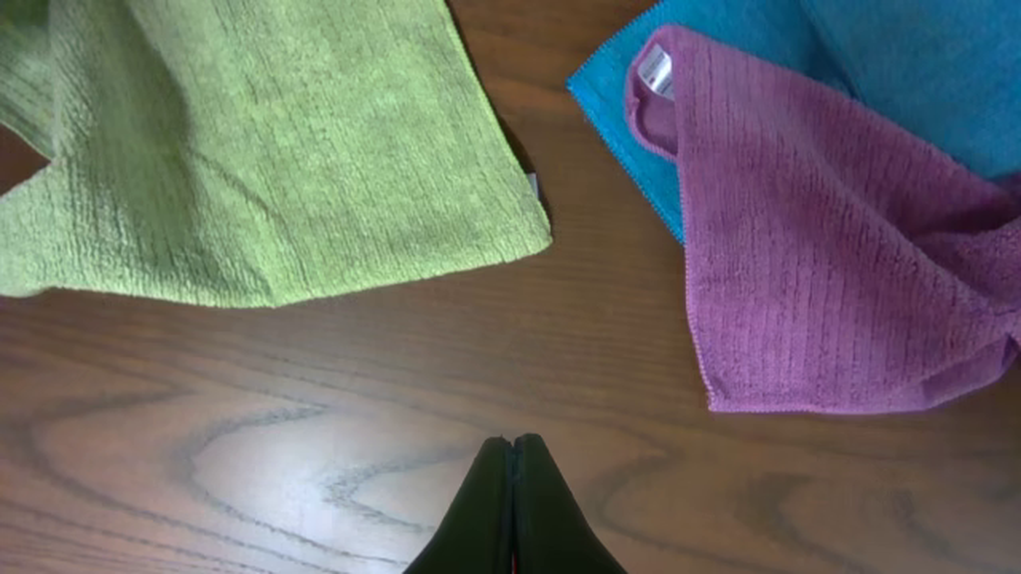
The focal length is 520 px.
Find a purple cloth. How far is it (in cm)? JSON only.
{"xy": [852, 249], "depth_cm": 25.1}
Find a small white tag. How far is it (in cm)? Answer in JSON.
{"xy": [658, 64], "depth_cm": 27.9}
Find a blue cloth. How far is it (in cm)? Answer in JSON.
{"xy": [919, 56], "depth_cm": 26.0}
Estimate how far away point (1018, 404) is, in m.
0.284
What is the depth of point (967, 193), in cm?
25.6
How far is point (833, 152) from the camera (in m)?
0.263
